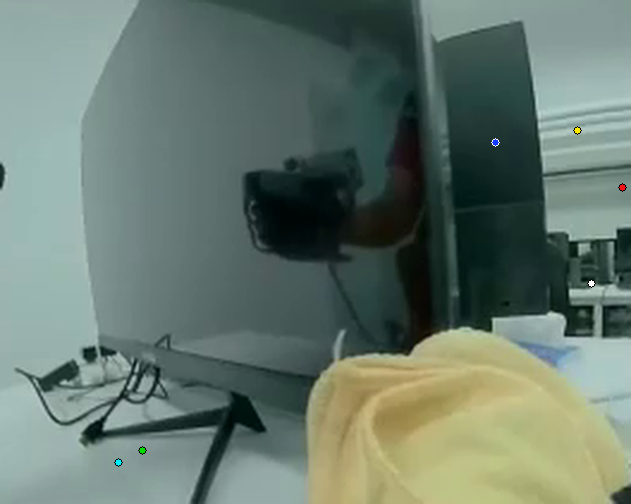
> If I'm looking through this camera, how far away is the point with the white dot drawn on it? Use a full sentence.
The distance from the camera to the point with the white dot drawn on it is 8.3 feet.
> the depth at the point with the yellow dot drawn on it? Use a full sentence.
In this image, the depth of the point with the yellow dot drawn on it is roughly 8.0 feet.
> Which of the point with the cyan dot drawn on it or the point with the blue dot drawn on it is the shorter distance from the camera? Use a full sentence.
Comparing the point with the cyan dot drawn on it with the point with the blue dot drawn on it, the nearer to the camera is the point with the cyan dot drawn on it.
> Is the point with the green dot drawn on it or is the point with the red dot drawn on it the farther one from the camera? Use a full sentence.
Between the point with the green dot drawn on it and the point with the red dot drawn on it, the one lying at greater depth is the point with the red dot drawn on it.
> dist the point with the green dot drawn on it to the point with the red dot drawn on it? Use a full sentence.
As the crow flies, the point with the green dot drawn on it to the point with the red dot drawn on it is 11.8 feet.
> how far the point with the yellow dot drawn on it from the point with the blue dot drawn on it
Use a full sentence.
The direct distance between the point with the yellow dot drawn on it and the point with the blue dot drawn on it works out to 9.4 feet.
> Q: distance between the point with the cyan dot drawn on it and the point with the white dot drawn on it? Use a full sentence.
A string stretched from the point with the cyan dot drawn on it to the point with the white dot drawn on it would measure 11.1 feet.
